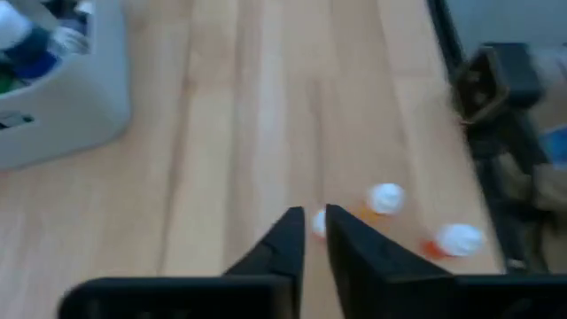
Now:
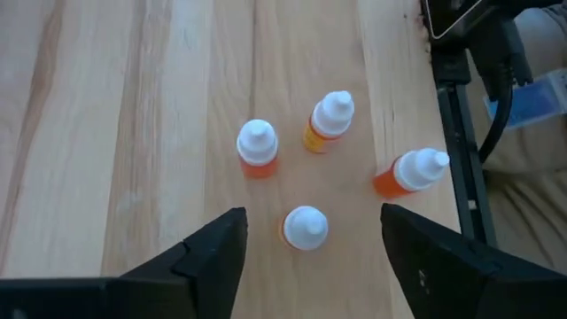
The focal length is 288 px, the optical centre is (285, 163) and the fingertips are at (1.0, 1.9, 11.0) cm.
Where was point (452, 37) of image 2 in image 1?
[482, 122]
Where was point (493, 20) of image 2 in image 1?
[510, 115]
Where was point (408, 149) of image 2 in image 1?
[450, 220]
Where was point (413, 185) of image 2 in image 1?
[452, 253]
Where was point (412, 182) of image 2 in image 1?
[451, 252]
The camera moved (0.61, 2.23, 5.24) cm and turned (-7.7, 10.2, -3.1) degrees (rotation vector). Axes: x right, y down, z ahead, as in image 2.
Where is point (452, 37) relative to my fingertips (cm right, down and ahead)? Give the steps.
Same point in image 1: (482, 122)
Lens distortion: small
Without the rotation = (482, 122) rotated by (7.7, -10.2, 3.1) degrees = (421, 96)
Disparity in y = 96 - 37 = 59 px
Pixels from centre = 96 - 163 = -67 px
Depth = (focal length · move down - pixels from centre · move ahead) / disparity = (288 · 2.23 - (-67) · 5.24) / 59 = (642.24 - (-351.08)) / 59 = 993.32 / 59 = 16.8 cm
Right of the camera ≈ 9.8 cm
Down from the camera ≈ -7.5 cm
Offset = (right, down, depth) - fingertips = (9.8, -7.5, 16.8) - (1.0, 1.9, 11.0) = (8.8, -9.4, 5.8) cm
If I closed now, would that point be between the fingertips? no
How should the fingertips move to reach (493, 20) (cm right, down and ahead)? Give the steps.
Same point in image 1: (510, 115)
Lens distortion: small
Without the rotation = (510, 115) rotated by (7.7, -10.2, 3.1) degrees = (444, 92)
Disparity in y = 92 - 20 = 72 px
Pixels from centre = 92 - 163 = -71 px
Depth = (focal length · move down - pixels from centre · move ahead) / disparity = (288 · 2.23 - (-71) · 5.24) / 72 = (642.24 - (-372.04)) / 72 = 1014.28 / 72 = 14.1 cm
Right of the camera ≈ 10.4 cm
Down from the camera ≈ -7.0 cm
Offset = (right, down, depth) - fingertips = (10.4, -7.0, 14.1) - (1.0, 1.9, 11.0) = (9.4, -8.9, 3.1) cm
If I closed now, would that point be between the fingertips? no
